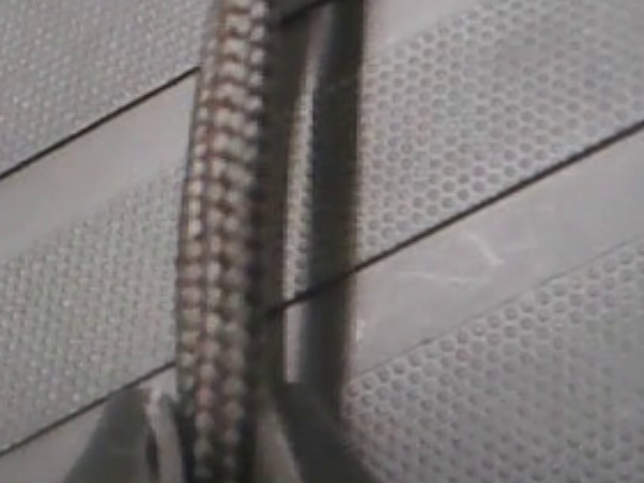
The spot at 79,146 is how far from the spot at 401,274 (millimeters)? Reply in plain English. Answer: A straight line from the spot at 401,274 to the spot at 79,146 would be 50 millimeters long.
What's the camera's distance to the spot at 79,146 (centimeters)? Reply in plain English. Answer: The camera sees the spot at 79,146 at a depth of 15.7 centimeters.
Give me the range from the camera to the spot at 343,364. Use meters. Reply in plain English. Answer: The z-distance from the camera to the spot at 343,364 is 0.139 meters.
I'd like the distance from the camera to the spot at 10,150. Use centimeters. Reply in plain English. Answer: The spot at 10,150 is at a depth of 15.9 centimeters.
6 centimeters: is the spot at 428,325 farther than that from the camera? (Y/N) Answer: Y
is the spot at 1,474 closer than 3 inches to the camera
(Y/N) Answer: N
